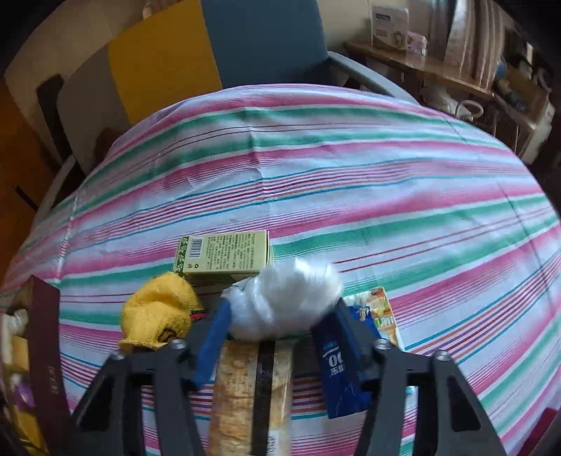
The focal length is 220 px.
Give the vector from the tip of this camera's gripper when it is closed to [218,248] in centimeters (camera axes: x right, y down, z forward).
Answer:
(-4.2, -3.4, 1.5)

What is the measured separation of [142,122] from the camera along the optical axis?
274 millimetres

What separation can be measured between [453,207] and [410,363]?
18.3cm

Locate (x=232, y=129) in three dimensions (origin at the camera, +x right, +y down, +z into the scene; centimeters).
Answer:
(-5.3, -13.4, 22.0)

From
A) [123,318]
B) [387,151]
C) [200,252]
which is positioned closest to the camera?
[123,318]

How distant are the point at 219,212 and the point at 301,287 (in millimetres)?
126

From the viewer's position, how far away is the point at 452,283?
0.433 ft

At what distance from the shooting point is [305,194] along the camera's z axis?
0.632 feet

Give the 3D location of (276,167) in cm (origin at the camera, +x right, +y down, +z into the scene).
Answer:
(-0.3, -8.0, 21.3)

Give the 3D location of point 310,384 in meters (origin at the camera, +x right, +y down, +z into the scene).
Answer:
(0.021, 0.091, 0.118)

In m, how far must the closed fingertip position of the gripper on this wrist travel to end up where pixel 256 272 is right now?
0.03

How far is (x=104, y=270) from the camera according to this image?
0.18m

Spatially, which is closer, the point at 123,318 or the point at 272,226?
the point at 123,318

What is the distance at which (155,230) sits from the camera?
0.20 meters

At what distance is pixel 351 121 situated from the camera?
233 millimetres

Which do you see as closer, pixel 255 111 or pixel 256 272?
pixel 256 272

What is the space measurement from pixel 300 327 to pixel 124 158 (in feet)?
1.04

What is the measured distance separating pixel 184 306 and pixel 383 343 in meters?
0.11

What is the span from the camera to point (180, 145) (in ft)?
0.72

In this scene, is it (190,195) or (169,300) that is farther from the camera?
(190,195)

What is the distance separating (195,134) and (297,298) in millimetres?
222

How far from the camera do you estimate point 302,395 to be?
115mm

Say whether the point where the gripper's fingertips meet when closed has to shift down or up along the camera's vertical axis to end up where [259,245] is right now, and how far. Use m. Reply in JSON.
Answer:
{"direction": "up", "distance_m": 0.037}

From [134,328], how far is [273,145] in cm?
21.6

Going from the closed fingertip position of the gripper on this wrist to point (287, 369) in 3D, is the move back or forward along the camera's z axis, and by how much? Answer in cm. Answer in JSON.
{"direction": "back", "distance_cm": 2.1}

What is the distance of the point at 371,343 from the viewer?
2.90 inches

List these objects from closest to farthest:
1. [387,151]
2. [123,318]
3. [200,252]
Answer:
[123,318] < [200,252] < [387,151]
